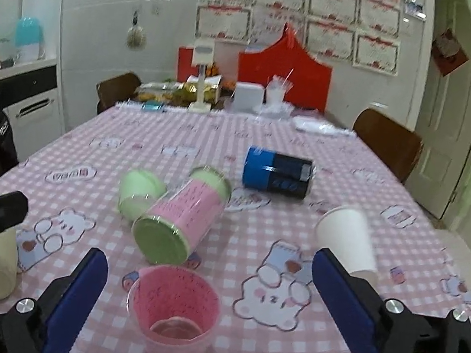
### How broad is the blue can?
~2.4in.

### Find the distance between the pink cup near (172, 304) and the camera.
~8.4in.

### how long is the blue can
~4.2in.

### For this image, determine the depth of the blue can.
~16.1in.

